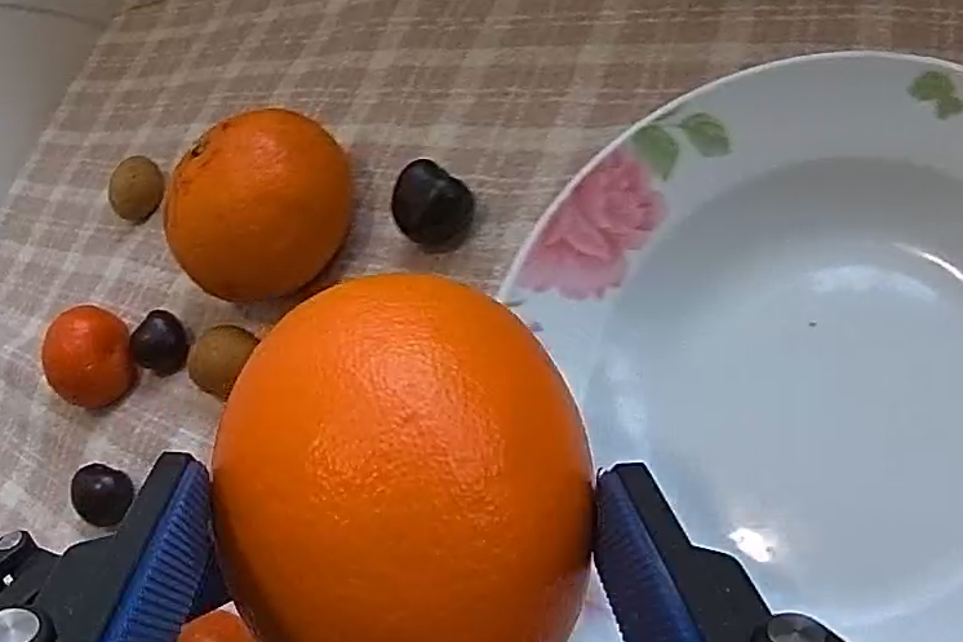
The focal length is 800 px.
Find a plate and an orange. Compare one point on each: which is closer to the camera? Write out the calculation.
Plate: at (893, 333), depth: about 17.1 cm
Orange: at (262, 194), depth: about 26.0 cm
Depths: 17.1 < 26.0
Answer: plate
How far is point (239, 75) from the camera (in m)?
0.39
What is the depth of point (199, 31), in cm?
43.7
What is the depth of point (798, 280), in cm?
19.1
